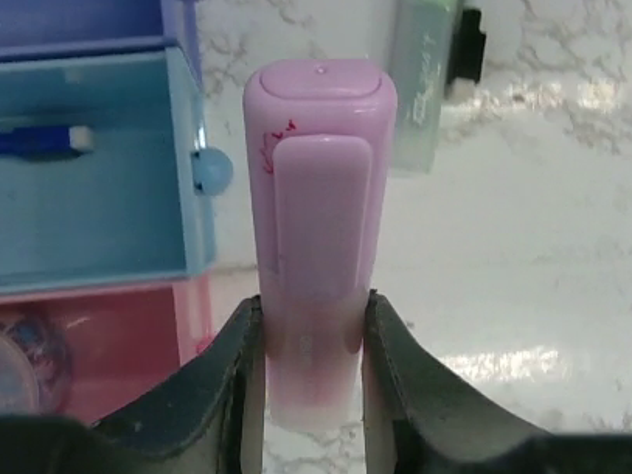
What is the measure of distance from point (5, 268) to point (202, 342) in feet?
0.336

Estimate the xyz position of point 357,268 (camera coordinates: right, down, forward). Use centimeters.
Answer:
(0.8, 0.6, 12.3)

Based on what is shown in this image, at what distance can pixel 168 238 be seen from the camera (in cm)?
26.9

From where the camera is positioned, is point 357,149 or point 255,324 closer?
point 357,149

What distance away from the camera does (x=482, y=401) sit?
8.5cm

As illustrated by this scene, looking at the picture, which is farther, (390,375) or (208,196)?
(208,196)

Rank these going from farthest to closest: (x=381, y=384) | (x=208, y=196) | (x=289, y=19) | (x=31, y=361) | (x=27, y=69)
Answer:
(x=289, y=19) → (x=208, y=196) → (x=31, y=361) → (x=27, y=69) → (x=381, y=384)

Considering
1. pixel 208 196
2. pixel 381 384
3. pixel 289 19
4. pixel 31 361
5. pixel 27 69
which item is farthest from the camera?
pixel 289 19

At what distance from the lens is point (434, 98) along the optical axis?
268mm

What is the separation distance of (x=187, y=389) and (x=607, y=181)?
10.10 inches

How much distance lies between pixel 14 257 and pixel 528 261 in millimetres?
232

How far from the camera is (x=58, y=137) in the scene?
0.250 m

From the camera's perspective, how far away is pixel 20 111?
0.250 meters

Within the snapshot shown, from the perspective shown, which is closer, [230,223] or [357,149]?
[357,149]

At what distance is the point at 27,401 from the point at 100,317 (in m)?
0.052

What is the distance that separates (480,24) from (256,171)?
0.203 m

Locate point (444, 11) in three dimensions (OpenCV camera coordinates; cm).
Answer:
(5.6, -9.8, 26.3)

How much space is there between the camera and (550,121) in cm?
28.4

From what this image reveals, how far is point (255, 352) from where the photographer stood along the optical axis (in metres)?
0.109

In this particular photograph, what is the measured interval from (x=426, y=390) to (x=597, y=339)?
0.234m

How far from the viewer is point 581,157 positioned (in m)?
0.285

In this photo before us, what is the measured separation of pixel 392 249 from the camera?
0.280 meters

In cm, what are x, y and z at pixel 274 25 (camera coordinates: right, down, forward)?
(-1.9, -9.5, 27.2)
